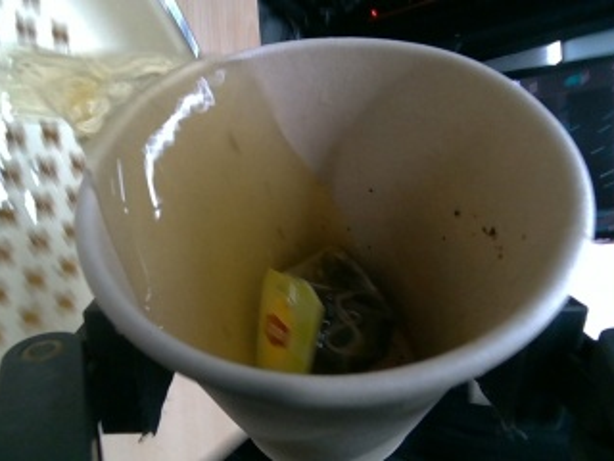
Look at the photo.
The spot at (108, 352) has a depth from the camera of 6.8 centimeters.
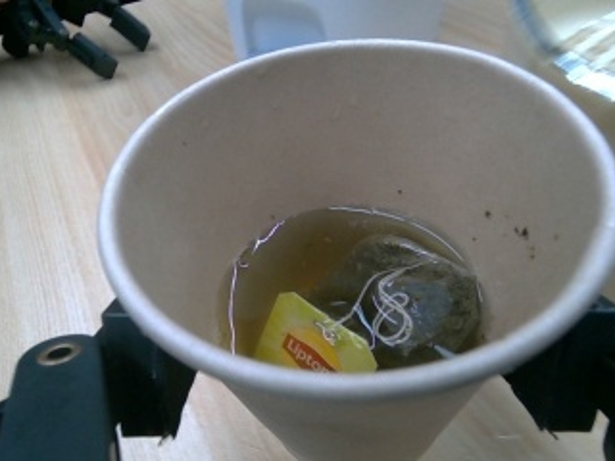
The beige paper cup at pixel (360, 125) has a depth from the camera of 10.2 centimeters.
